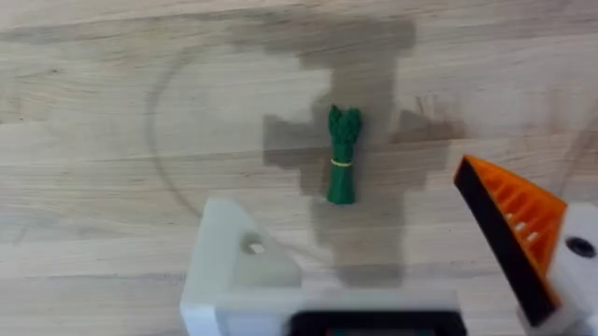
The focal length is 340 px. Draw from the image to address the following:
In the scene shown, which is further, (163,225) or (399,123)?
(163,225)

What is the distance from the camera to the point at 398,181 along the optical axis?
359mm

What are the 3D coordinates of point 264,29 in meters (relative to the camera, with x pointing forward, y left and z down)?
(0.346, 0.032, -0.145)

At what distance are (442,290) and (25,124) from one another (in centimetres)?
49.2

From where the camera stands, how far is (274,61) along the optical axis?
349mm

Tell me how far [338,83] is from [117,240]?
29.8cm

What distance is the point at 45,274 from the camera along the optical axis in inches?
15.41

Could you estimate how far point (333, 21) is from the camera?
0.342m

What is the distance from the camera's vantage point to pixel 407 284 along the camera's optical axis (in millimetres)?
374

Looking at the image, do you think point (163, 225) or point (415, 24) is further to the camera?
point (163, 225)

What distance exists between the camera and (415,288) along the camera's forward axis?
0.374m

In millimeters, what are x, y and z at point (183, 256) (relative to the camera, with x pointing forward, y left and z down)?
(381, 126, 95)

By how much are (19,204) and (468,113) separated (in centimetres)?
49.8

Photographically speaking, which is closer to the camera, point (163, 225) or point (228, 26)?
point (228, 26)

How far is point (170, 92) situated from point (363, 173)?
220 millimetres

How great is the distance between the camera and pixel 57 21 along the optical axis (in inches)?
14.10

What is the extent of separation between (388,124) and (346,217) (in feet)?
0.354

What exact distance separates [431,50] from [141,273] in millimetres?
393

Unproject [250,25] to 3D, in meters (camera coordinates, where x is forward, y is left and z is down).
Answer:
(0.347, 0.046, -0.149)

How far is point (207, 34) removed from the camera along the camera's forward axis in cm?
35.0

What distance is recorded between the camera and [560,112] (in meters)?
0.340
